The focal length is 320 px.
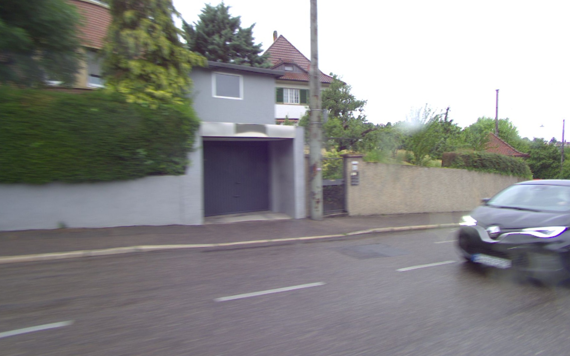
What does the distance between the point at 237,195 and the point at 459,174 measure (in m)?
9.91

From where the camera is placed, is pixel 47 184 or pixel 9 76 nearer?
pixel 47 184

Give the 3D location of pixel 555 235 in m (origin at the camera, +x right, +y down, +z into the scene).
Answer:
(3.90, 0.80, 4.58)

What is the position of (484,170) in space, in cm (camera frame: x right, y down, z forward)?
(939, -33, 1503)

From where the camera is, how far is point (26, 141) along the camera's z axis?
6.60 m

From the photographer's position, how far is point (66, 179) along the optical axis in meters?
7.02

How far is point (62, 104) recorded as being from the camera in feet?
22.7

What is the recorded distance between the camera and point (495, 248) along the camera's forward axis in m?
5.38

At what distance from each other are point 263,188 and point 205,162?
6.90 feet

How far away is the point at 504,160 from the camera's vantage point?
15865 mm

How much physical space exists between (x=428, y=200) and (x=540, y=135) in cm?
5211

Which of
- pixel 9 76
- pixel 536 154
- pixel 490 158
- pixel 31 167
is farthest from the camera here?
pixel 536 154

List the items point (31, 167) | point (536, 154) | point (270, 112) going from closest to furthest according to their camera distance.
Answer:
point (31, 167) → point (270, 112) → point (536, 154)

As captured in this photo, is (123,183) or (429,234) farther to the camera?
(429,234)

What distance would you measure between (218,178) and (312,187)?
2.92 meters

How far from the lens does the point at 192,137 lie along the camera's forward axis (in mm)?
8258

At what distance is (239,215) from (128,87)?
4313mm

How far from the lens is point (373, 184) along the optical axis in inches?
449

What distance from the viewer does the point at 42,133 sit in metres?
6.71

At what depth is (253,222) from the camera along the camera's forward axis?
344 inches

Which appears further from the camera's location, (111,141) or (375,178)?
(375,178)

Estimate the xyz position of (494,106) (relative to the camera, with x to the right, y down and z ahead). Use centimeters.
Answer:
(2043, -663, 3099)

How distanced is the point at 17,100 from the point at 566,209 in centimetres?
1012
